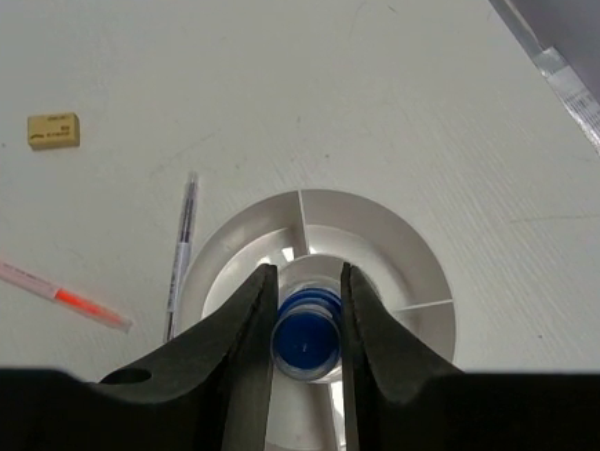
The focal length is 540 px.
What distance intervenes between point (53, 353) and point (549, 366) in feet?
1.111

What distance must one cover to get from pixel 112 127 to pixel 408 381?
38.1 centimetres

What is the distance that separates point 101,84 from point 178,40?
6.9cm

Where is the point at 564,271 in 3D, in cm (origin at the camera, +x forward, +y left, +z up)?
(39.1, -19.8, -3.4)

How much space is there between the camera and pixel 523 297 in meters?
0.384

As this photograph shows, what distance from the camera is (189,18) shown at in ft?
1.439

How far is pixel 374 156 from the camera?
0.411m

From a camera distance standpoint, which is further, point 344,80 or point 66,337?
point 344,80

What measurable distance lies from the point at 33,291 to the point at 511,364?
0.330 m

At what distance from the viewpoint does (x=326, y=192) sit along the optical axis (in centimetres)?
29.8

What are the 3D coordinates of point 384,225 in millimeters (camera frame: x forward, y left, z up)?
(316, -50, 0)

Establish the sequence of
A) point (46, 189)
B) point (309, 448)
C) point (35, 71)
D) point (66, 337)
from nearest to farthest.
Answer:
1. point (309, 448)
2. point (66, 337)
3. point (46, 189)
4. point (35, 71)

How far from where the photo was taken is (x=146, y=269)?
15.01 inches

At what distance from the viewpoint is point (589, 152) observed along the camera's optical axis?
41.9cm

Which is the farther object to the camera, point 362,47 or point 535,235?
point 362,47

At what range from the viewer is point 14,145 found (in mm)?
403

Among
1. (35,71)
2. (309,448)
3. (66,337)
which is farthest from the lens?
(35,71)

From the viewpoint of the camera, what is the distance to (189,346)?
0.297 ft

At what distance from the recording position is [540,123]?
424mm

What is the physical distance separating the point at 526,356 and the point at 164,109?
0.321 metres

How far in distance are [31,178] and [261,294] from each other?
33.1 cm

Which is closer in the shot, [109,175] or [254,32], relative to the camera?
[109,175]

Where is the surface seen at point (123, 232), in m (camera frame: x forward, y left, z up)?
(0.388, 0.124, -0.005)
